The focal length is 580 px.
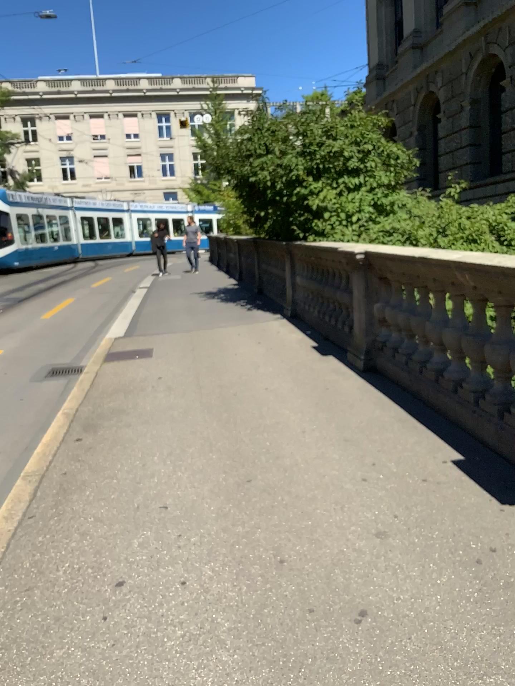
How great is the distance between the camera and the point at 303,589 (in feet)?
7.14

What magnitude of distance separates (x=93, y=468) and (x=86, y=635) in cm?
142

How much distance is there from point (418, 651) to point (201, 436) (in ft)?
7.11

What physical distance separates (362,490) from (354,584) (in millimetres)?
751

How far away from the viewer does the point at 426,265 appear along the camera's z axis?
3771 mm

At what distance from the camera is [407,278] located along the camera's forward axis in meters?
4.07

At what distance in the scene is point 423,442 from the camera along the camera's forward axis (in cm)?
340

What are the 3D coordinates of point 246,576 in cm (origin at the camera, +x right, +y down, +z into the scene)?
(-5, 93, 229)

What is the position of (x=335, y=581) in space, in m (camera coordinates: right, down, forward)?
(0.29, 0.92, 2.20)

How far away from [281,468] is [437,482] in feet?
2.72

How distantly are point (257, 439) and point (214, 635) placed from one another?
1.73 meters

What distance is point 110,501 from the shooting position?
300 centimetres

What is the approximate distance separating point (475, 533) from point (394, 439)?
1043 mm

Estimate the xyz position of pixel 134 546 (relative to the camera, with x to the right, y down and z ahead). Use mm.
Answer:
(-550, 910, 2561)

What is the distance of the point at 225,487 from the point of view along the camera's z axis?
306cm

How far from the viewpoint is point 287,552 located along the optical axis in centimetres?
243

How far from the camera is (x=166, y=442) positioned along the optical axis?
12.2 feet

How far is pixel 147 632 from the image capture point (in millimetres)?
2018
